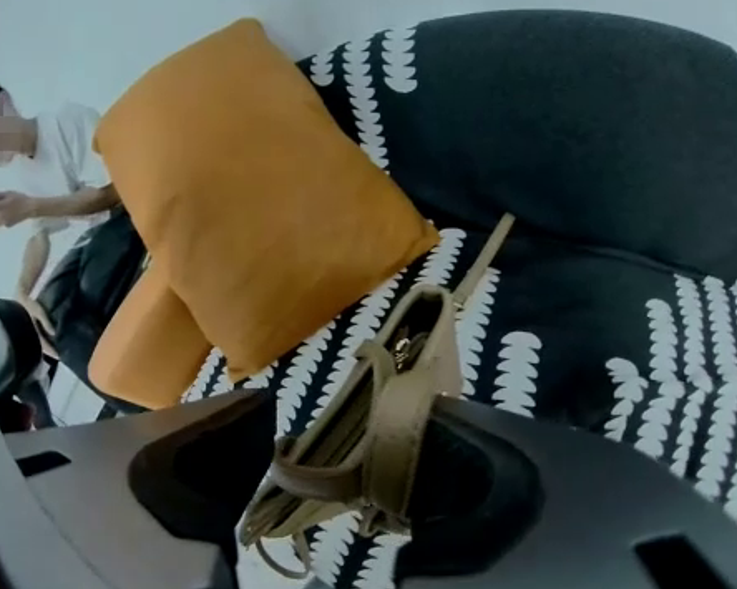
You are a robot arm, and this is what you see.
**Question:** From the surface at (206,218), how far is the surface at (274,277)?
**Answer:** 4.8 inches

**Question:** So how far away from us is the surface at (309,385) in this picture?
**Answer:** 14.0 inches

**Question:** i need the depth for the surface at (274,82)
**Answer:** 10.7 inches

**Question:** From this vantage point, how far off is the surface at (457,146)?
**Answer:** 12.7 inches

